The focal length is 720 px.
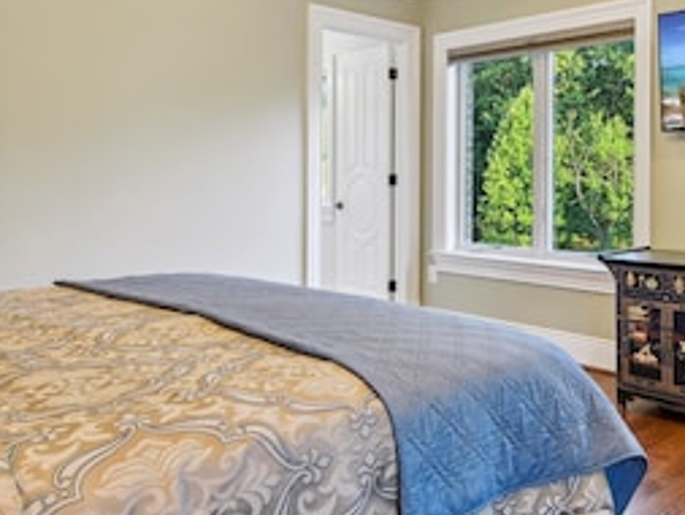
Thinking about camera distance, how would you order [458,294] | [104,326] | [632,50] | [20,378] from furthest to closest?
1. [458,294]
2. [632,50]
3. [104,326]
4. [20,378]

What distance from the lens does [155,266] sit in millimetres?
4022

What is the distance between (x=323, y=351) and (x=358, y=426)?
298mm

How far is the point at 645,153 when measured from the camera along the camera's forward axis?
3.57 meters

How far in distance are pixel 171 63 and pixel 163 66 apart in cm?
4

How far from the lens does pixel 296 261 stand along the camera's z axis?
4.49 m

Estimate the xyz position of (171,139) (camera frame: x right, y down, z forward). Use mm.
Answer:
(-830, -633, 4000)

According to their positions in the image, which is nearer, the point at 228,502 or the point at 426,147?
the point at 228,502

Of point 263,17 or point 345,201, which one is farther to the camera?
point 345,201

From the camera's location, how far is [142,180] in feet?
12.9

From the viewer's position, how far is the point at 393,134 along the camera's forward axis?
16.2ft

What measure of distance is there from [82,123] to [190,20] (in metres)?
0.77

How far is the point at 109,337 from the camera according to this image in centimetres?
194

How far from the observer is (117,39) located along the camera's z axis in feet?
12.4

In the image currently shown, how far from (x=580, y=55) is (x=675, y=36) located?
0.73 m

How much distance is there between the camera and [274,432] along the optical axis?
1248mm

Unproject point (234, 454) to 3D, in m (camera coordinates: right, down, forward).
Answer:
(-0.14, 0.29, 1.19)

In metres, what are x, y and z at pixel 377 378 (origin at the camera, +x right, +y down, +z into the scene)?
(0.08, 0.22, 1.44)

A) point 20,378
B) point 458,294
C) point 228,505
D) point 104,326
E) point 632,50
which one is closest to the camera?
point 228,505

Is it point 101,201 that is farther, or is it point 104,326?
point 101,201

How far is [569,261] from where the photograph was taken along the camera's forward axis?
13.5 ft

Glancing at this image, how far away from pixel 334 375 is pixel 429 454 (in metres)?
0.24

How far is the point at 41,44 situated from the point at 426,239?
99.4 inches
